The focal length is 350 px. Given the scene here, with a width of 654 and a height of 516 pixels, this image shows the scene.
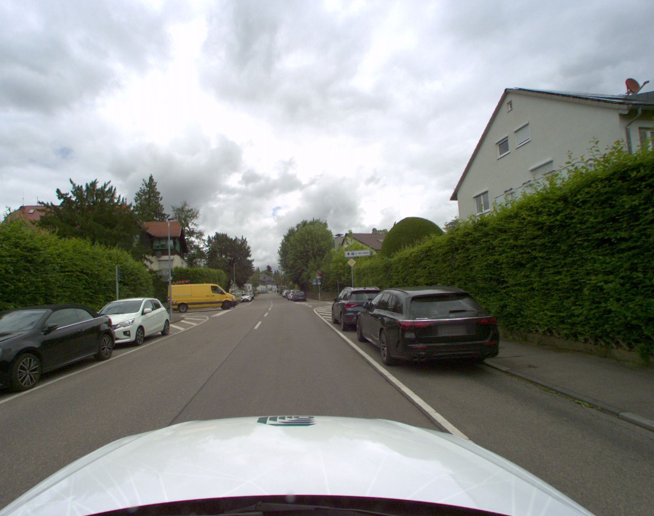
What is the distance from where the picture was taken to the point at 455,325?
618cm

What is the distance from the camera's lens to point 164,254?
148 ft

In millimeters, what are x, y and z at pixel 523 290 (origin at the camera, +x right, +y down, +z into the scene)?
(4300, 750, 8430)

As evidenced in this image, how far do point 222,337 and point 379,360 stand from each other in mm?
5776

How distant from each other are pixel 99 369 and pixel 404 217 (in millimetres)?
16533

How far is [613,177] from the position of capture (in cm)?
614

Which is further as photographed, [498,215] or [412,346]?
[498,215]

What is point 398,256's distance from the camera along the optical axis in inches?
646

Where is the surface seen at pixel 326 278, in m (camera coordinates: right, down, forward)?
(-0.45, 2.83, 48.67)

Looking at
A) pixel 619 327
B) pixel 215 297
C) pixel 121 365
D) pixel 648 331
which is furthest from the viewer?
pixel 215 297

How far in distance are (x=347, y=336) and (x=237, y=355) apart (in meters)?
4.15

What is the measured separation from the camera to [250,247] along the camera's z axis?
63.7m

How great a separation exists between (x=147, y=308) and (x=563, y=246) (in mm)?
12173

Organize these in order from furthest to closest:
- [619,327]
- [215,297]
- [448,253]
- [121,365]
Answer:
[215,297]
[448,253]
[121,365]
[619,327]

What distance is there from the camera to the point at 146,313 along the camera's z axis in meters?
10.6

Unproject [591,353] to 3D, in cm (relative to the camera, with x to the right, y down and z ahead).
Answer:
(481, 177, 705)

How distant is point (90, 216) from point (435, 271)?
30030 millimetres

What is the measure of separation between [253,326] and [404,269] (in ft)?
23.2

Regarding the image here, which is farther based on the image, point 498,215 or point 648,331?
point 498,215

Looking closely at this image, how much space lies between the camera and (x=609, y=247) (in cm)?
645

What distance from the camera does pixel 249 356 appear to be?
760 centimetres

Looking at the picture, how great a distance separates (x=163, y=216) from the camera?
58.8 metres

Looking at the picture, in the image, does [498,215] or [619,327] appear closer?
[619,327]
